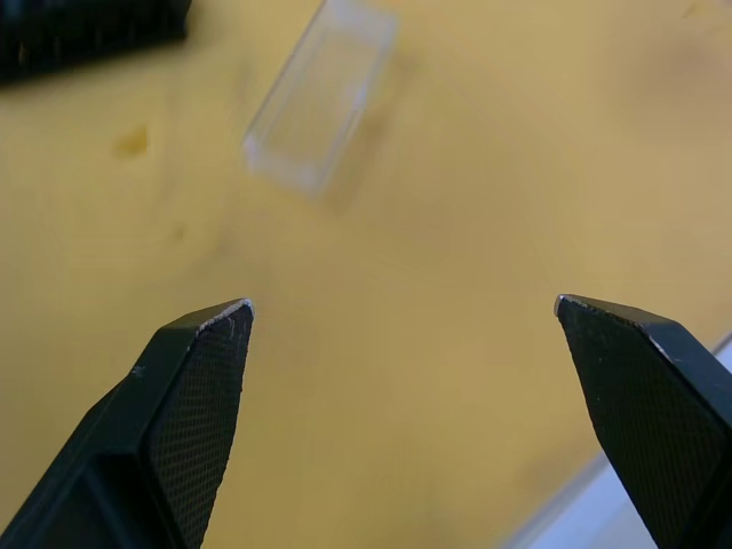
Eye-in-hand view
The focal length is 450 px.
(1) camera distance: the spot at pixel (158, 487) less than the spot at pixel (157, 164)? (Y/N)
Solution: Y
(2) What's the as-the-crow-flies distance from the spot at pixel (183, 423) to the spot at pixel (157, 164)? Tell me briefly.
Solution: Around 16.0 centimetres.
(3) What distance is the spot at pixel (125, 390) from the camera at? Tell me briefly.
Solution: The camera is 6.3 centimetres from the spot at pixel (125, 390).
